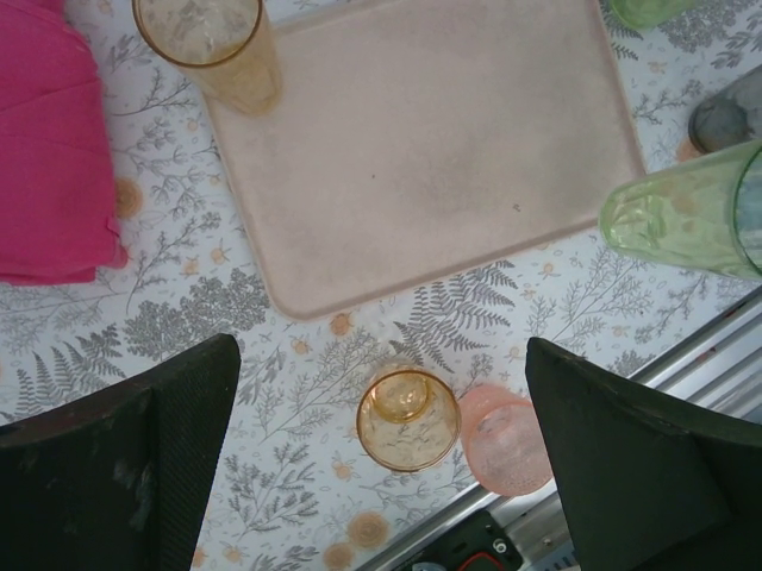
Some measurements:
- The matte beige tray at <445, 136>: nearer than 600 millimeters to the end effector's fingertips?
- Yes.
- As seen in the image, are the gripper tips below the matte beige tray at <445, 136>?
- Yes.
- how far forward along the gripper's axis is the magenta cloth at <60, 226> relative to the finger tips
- 194 millimeters.
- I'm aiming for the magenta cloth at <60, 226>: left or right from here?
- Left.
